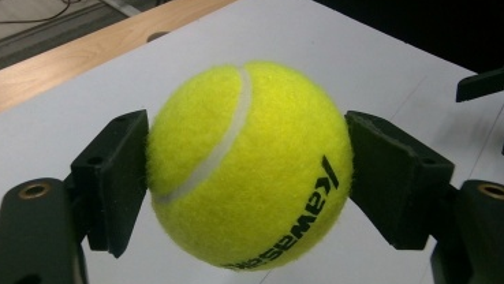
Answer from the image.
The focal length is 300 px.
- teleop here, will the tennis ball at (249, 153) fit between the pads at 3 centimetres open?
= Nope.
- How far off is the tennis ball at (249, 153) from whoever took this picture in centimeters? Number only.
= 7.7
